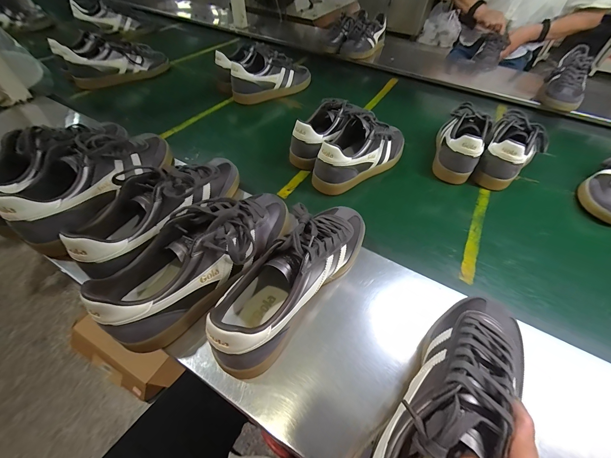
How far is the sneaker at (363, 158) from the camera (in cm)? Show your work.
Edges: (387, 123), (320, 192)
Physical size parallel to the image plane ≈ 20.3 cm
Size in the image = √((387 − 320)² + (192 − 123)²) = 96 px
Focal length ≈ 260 px
Distance from the camera = focal length × physical size ÷ size in the image = 260 × 20.3 ÷ 96 = 55.0 cm
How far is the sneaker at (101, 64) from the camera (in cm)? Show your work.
Edges: (47, 38), (169, 67)
Physical size parallel to the image plane ≈ 36.5 cm
Size in the image = √((169 − 47)² + (67 − 38)²) = 125 px
Distance from the camera = focal length × physical size ÷ size in the image = 260 × 36.5 ÷ 125 = 75.9 cm
